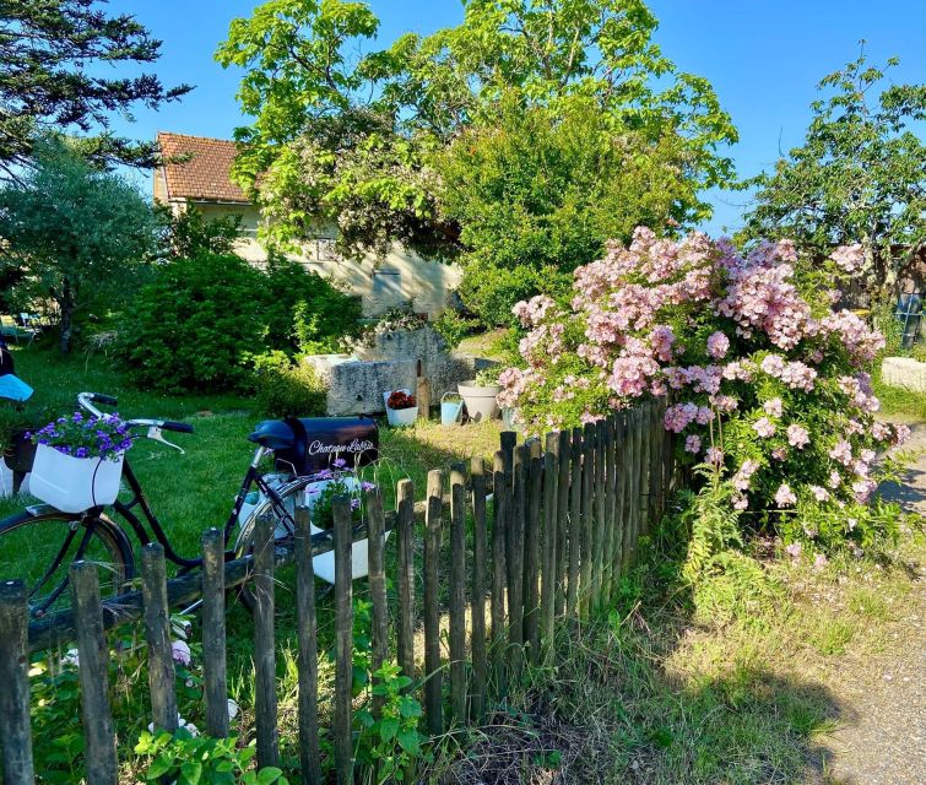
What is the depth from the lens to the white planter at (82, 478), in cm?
264.8
